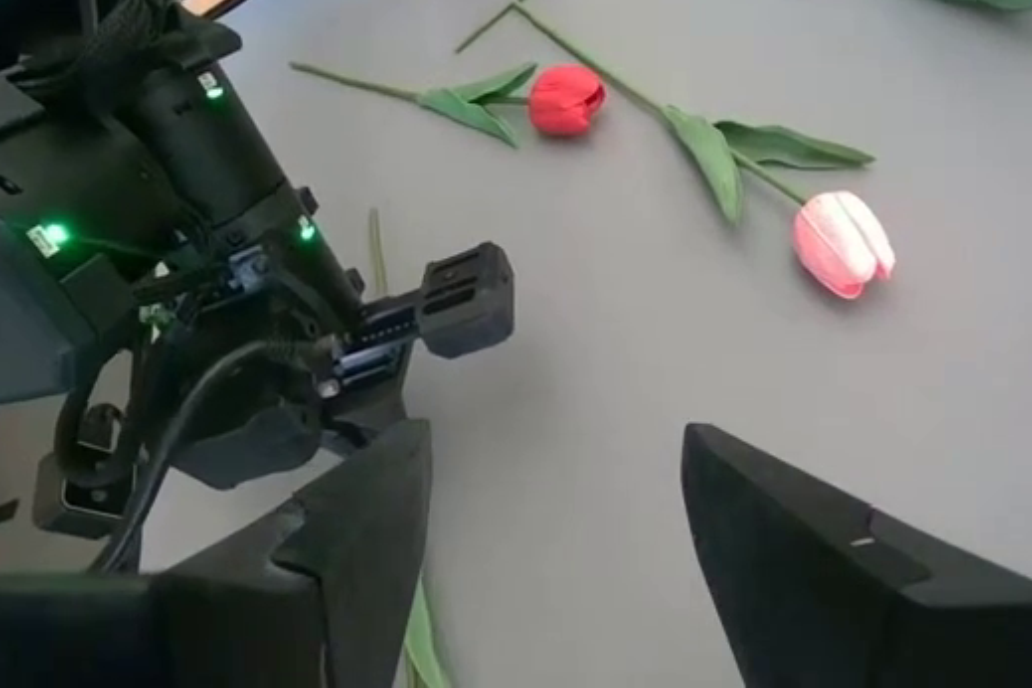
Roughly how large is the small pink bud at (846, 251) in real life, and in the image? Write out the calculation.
Physical size: about 4.2 cm
Edge pixels: (814, 199), (865, 282)
Apparent size = sqrt((865 - 814)^2 + (282 - 199)^2) = 97 px
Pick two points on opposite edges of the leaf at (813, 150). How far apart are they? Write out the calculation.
Physical size: about 6.9 cm
Edge pixels: (726, 137), (874, 160)
Apparent size = sqrt((874 - 726)^2 + (160 - 137)^2) = 150 px
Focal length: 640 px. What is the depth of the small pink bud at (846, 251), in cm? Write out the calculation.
Distance from the camera = focal length * physical size / apparent size = 640 * 4.2 / 97 = 27.7 cm
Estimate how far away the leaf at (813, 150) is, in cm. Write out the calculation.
Distance from the camera = focal length * physical size / apparent size = 640 * 6.9 / 150 = 29.4 cm
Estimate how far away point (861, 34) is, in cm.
33.4
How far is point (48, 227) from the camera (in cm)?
16.4
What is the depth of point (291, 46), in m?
0.572
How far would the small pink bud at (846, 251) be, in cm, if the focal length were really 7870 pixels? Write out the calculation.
Distance from the camera = focal length * physical size / apparent size = 7870 * 4.2 / 97 = 340.8 cm
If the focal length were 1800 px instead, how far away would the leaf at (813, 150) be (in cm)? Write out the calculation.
Distance from the camera = focal length * physical size / apparent size = 1800 * 6.9 / 150 = 82.8 cm
